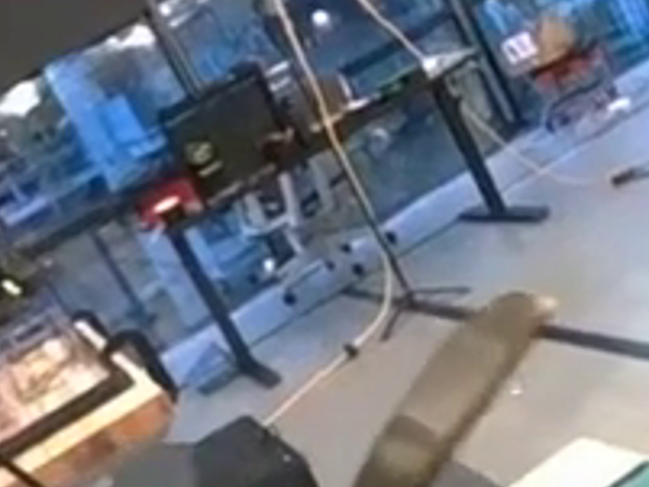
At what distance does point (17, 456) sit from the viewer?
154.5cm

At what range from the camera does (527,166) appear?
17.433 feet

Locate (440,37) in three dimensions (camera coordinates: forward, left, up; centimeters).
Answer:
(512.3, -53.0, 96.6)

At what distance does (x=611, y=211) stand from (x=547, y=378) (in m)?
1.277

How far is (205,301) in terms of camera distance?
4741 millimetres

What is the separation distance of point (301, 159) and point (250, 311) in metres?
0.819

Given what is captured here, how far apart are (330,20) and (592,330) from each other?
2274mm

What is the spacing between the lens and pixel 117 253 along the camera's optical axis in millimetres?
4698

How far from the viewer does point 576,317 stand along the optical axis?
3.421m

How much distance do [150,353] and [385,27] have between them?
3.401 meters

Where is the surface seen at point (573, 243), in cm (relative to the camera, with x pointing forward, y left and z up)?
(410.0, -92.5, -0.7)

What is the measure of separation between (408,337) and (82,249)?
1.563m

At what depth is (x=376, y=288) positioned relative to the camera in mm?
4773

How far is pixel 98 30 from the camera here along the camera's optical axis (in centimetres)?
459.0

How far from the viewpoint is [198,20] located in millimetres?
4776

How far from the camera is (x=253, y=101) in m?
4.405

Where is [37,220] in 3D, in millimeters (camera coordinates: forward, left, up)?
(4583, 1280, 101)

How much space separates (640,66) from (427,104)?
43.93 inches
